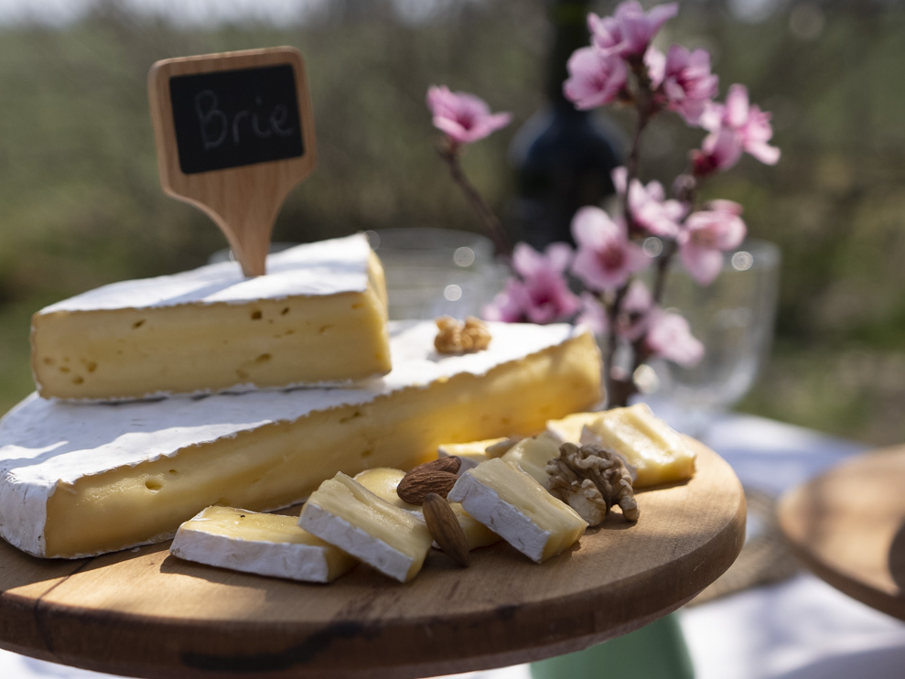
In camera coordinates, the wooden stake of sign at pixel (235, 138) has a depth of 0.605 m.
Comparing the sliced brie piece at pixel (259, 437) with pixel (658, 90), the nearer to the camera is the sliced brie piece at pixel (259, 437).
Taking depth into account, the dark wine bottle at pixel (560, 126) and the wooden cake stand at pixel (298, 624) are 0.433 m apart.
